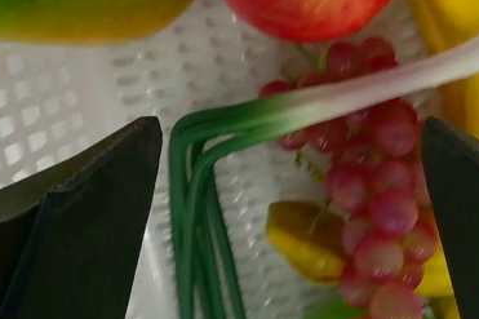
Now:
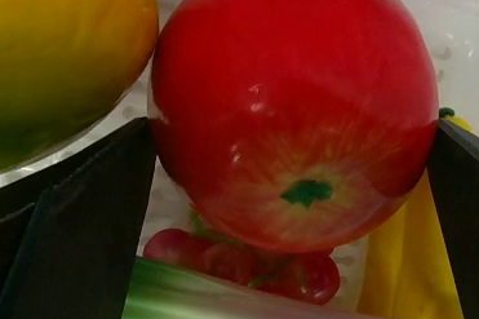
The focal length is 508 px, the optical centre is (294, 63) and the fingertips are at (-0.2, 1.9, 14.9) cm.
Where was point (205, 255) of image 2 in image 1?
[297, 84]
